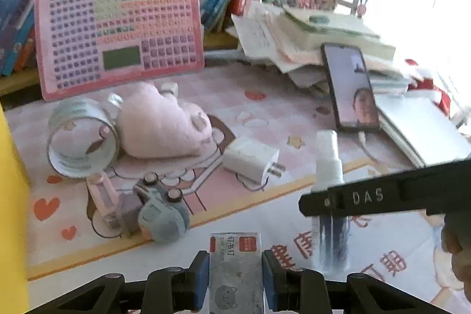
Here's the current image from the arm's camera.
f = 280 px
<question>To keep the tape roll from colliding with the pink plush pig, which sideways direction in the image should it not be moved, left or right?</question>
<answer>right</answer>
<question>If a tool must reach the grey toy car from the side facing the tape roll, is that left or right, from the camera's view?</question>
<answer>left</answer>
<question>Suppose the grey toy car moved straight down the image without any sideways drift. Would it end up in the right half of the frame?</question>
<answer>no</answer>
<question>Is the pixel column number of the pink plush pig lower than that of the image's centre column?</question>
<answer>yes</answer>
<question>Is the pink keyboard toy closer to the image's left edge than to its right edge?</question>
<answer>yes</answer>
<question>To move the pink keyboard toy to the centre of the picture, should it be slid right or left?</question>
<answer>right</answer>
